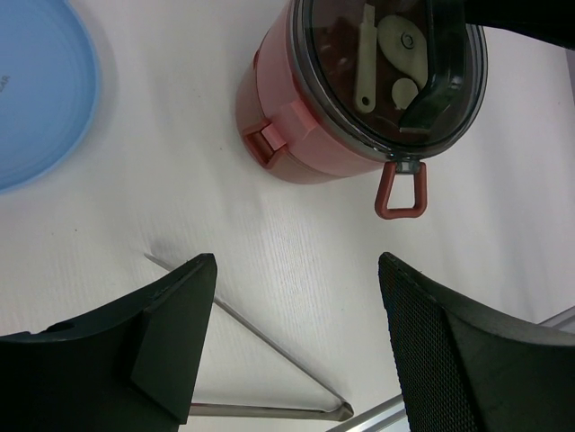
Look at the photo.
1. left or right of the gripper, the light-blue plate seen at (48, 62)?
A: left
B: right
A
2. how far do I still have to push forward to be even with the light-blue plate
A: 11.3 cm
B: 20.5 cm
B
